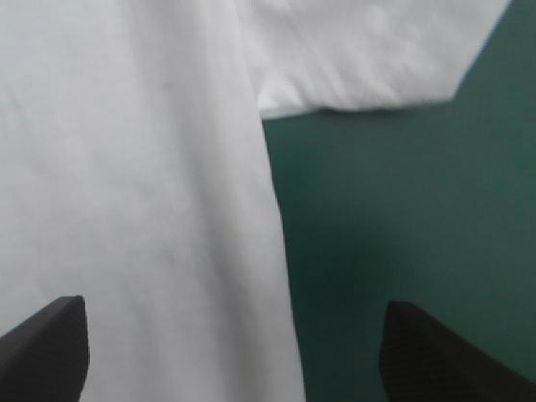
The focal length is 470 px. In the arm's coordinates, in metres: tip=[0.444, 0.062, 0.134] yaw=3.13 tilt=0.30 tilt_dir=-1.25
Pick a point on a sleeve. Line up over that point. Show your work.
Sleeve: pixel (365, 58)
Where the gripper would land: (247, 286)
Gap right in the picture ~ 0.038 m
Gap up in the picture ~ 0.080 m
Picture right, in the arm's axes = (cos(yaw), sin(yaw)) = (cos(3.13), sin(3.13)) = (-1.000, 0.012)
Picture up, in the arm's axes = (-sin(yaw), cos(yaw)) = (-0.012, -1.000)
Move = gap right * picture right + gap up * picture up = 0.038 * (-1.000, 0.012) + 0.080 * (-0.012, -1.000) = (-0.039, -0.080) m
New position = tip + move = (0.444, 0.062) + (-0.039, -0.080) = (0.405, -0.018) m
Length of the move = sqrt((-0.039)**2 + (-0.080)**2) = 0.089 m
Lined up to begin with (within 0.02 m)? 0.089 >= 0.02, so no
